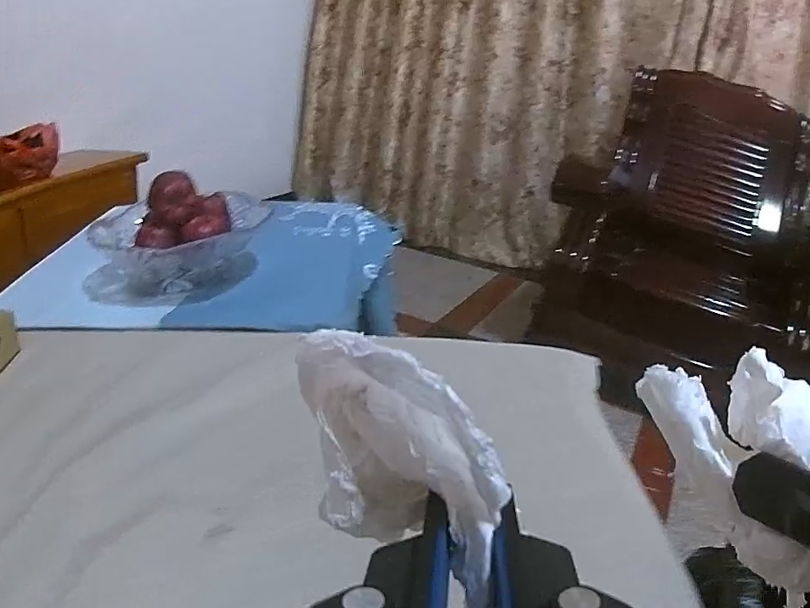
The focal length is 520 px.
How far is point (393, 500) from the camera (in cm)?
11.1
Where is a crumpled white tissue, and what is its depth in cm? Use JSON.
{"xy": [393, 448], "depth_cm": 10.7}
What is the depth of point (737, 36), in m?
1.441
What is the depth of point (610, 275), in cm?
129.6
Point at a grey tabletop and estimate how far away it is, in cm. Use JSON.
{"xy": [41, 499], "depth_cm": 29.2}
